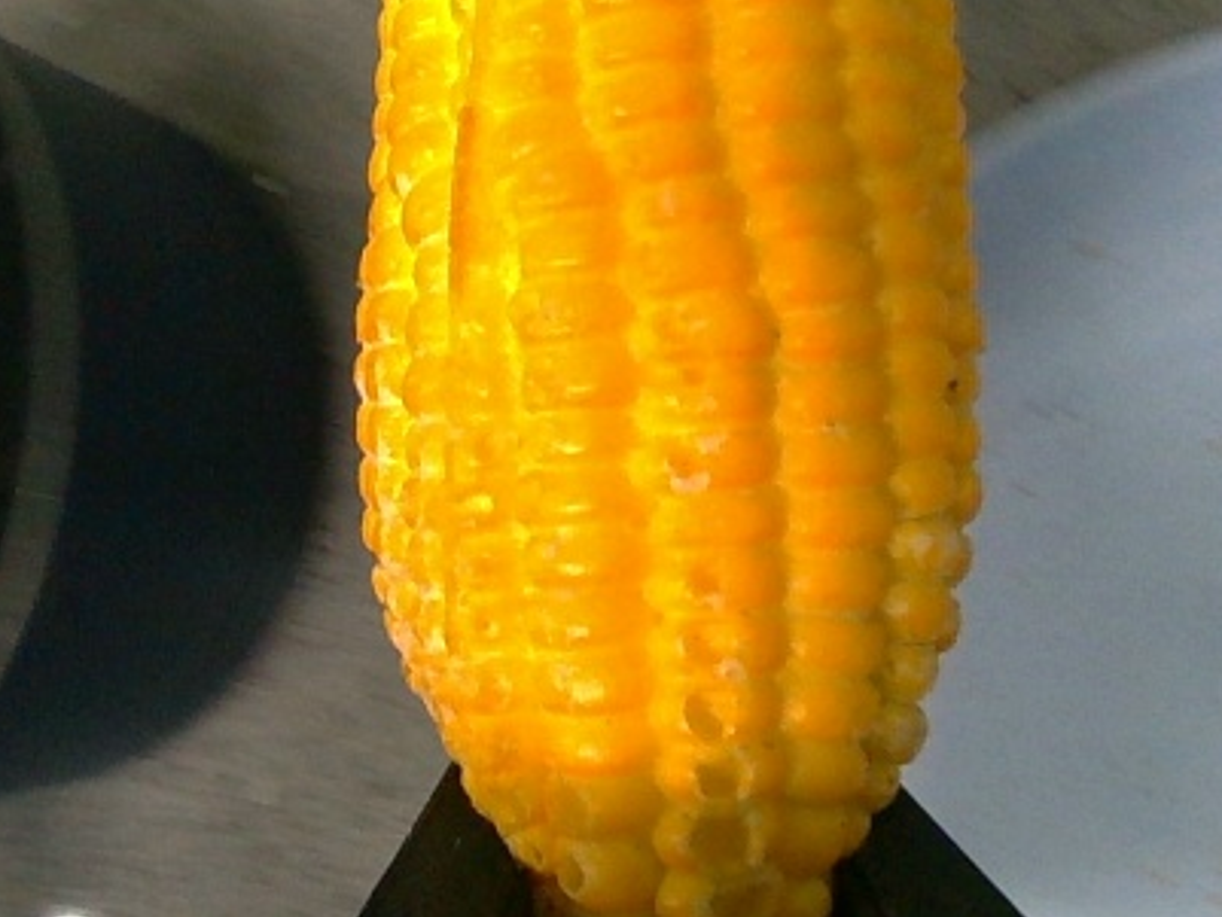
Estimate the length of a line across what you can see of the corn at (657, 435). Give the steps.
True span: about 4.2 cm
Endpoints: (361, 435), (976, 435)
Apparent span = 976 - 361 = 615 px
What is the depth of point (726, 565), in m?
0.072
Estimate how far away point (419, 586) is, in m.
0.082
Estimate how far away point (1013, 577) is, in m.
0.190
